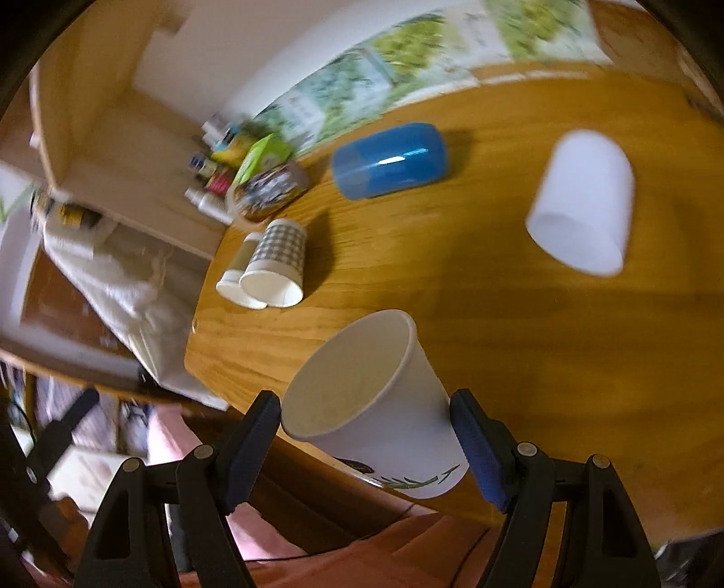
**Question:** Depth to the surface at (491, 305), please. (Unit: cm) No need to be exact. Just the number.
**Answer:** 18

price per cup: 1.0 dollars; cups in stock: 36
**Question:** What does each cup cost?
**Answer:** 1.0 dollars

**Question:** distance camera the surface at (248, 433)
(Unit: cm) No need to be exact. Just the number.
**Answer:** 8

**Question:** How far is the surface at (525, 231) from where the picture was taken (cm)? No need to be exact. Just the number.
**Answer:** 18

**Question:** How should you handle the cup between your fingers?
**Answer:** I should grip it gently so its thin sides don't get crushed.

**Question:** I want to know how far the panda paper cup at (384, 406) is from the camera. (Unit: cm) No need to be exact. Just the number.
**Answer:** 9

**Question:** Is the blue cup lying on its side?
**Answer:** Yes, the blue cup is lying on its side.

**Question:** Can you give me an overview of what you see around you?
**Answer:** I see a wooden tabletop with several cups on it, including a blue one, a plain white one and a checked one, and there is a white cup between my gripper's fingers. Colorful small items are cluttered at the far left edge of the table, and pictures with greenery run along its back. Below the table edge there is some pink fabric.

